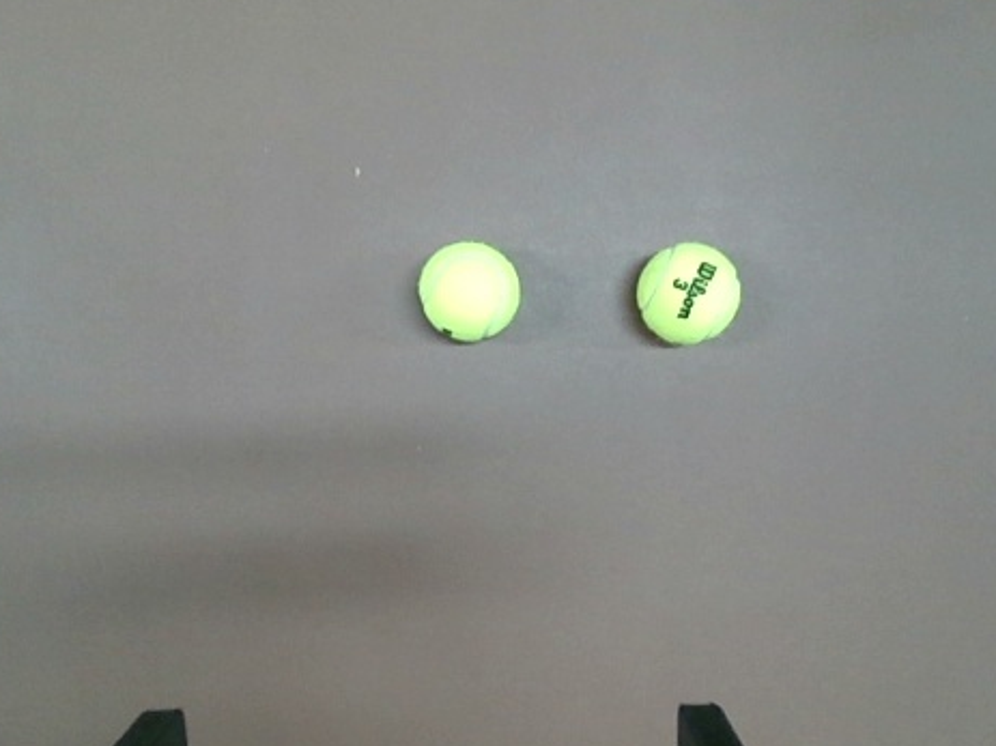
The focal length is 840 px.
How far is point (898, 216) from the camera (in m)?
0.60
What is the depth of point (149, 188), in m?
0.58
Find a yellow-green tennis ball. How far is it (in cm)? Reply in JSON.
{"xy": [467, 287], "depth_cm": 53.4}
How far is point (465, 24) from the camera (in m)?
0.58
